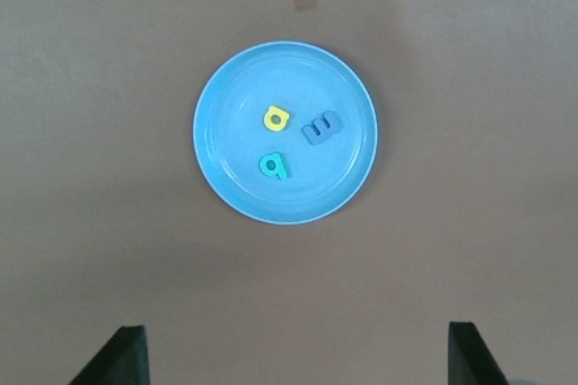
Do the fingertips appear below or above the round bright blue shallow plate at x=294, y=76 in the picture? below
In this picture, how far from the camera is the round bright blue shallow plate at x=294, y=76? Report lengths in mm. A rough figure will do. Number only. 558
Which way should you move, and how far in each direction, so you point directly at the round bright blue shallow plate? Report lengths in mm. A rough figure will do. 32 left, then 97 up
